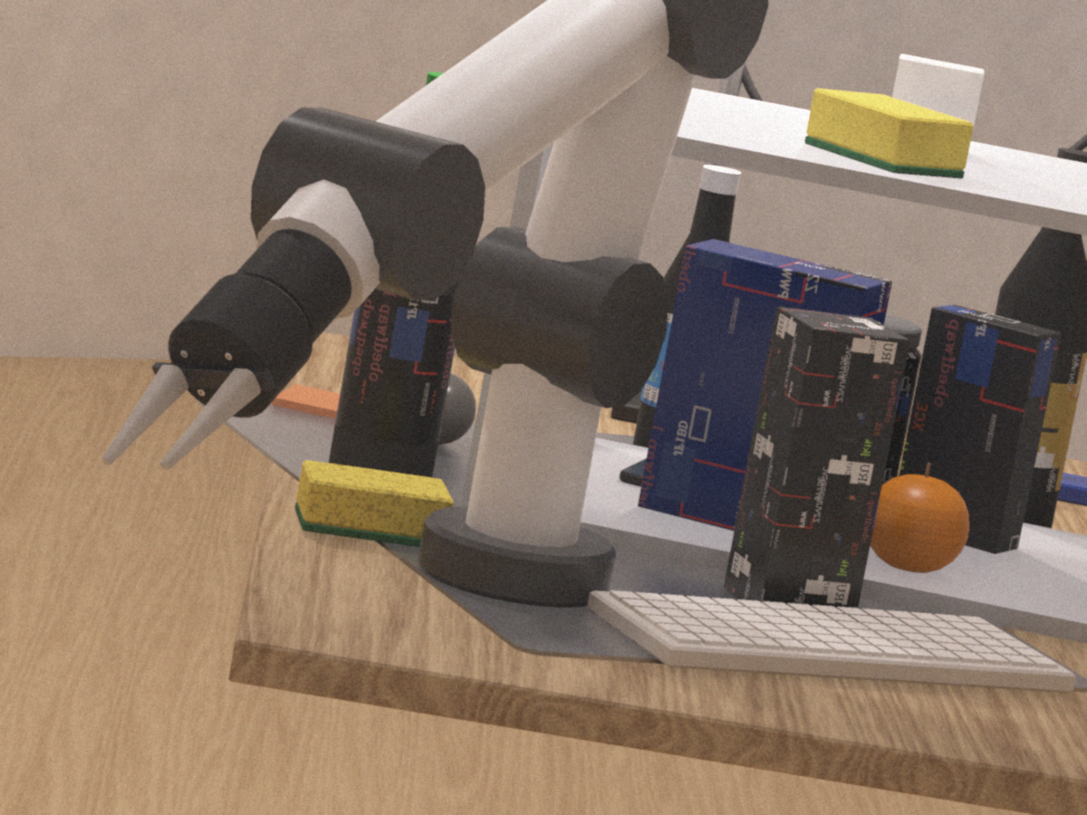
Operator: Along the viewing direction, how far away is the box @ (982, 416) in m?
Robot: The depth of the box @ (982, 416) is 3.23 meters.
Operator: What's the depth of the keyboard @ (827, 641) in this frame in m?
Robot: The camera sees the keyboard @ (827, 641) at a depth of 2.85 meters.
Operator: Where along the depth axis is the sponge @ (889, 133), counting from the camera in m?
Robot: The camera sees the sponge @ (889, 133) at a depth of 3.05 meters.
